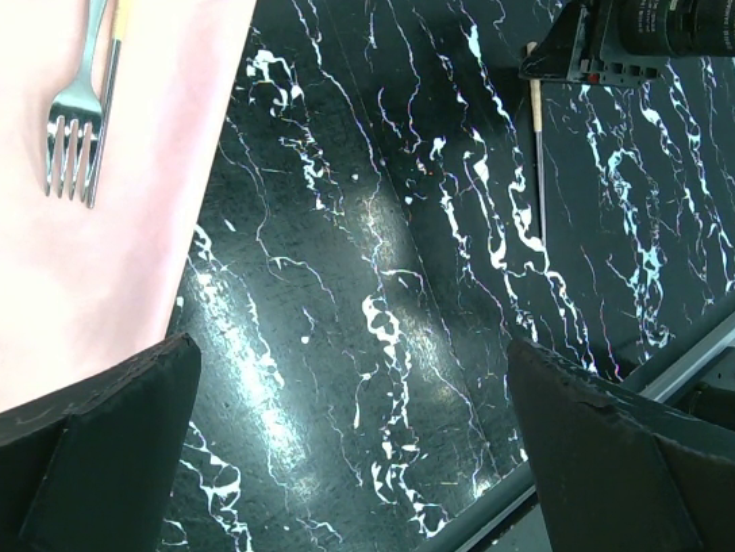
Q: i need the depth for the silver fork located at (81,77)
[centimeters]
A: 30.6cm
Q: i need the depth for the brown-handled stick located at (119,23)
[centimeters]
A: 31.9cm
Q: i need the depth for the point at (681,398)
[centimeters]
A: 56.9cm
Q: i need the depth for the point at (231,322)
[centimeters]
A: 35.3cm
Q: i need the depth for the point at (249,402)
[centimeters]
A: 35.8cm
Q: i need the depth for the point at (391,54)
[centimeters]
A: 41.2cm
